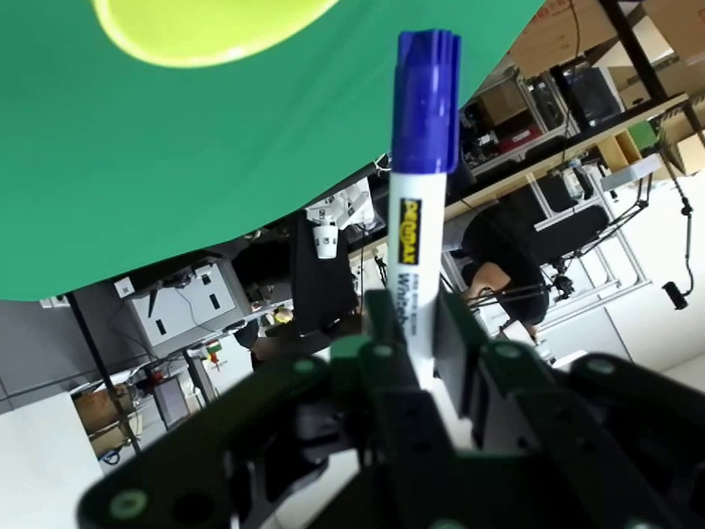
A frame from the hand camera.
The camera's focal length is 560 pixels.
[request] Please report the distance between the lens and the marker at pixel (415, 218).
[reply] 0.155 m
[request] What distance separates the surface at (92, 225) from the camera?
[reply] 0.565 m
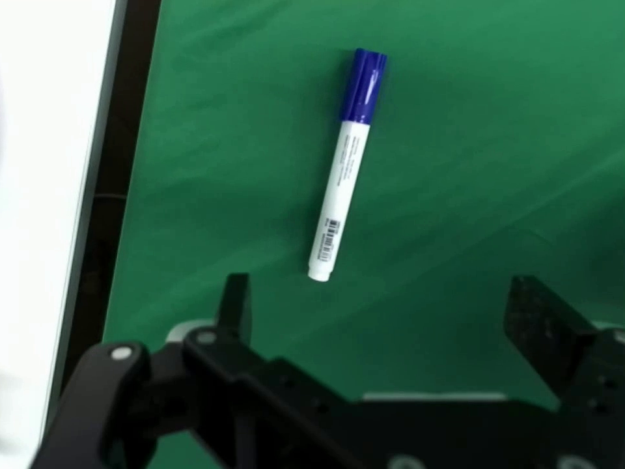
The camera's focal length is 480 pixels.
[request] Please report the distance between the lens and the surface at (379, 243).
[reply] 0.295 m
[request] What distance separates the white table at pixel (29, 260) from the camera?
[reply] 0.307 m
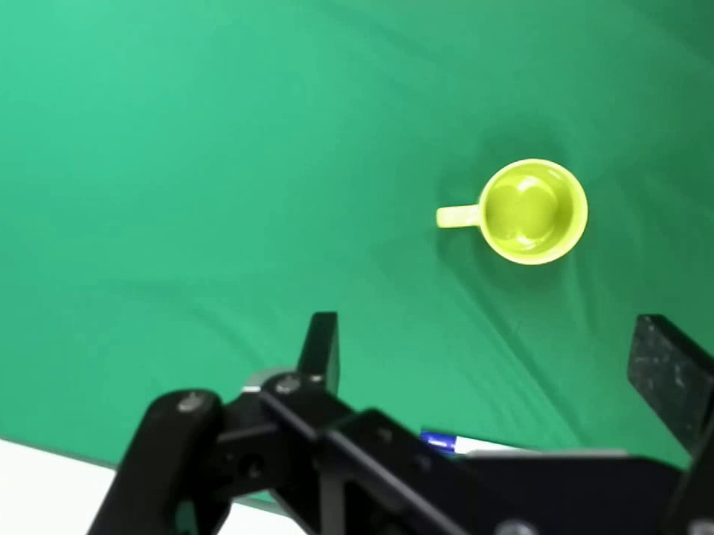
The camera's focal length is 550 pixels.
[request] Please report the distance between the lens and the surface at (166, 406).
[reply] 0.108 m
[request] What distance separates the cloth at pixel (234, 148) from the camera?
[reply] 0.568 m
